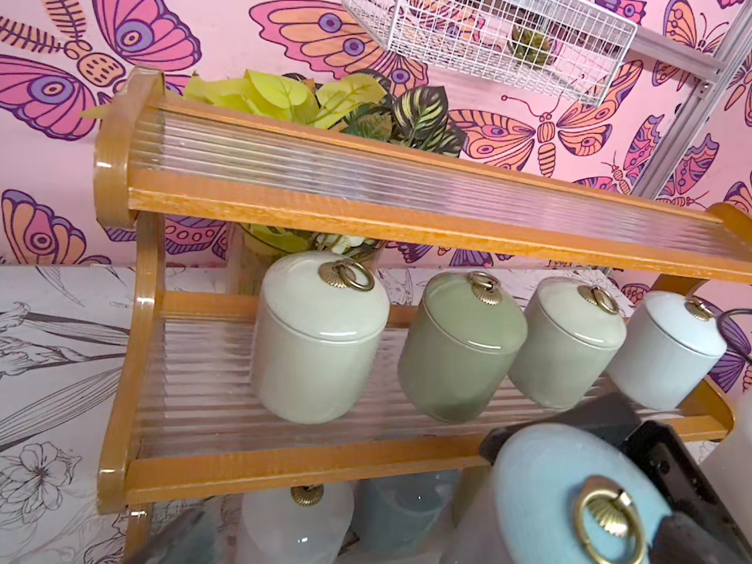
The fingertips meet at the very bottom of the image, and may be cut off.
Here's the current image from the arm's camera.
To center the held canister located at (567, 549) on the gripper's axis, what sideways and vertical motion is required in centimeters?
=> right 4.2 cm, down 5.0 cm
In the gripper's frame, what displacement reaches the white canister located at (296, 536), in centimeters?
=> left 8.9 cm, down 17.5 cm, forward 12.4 cm
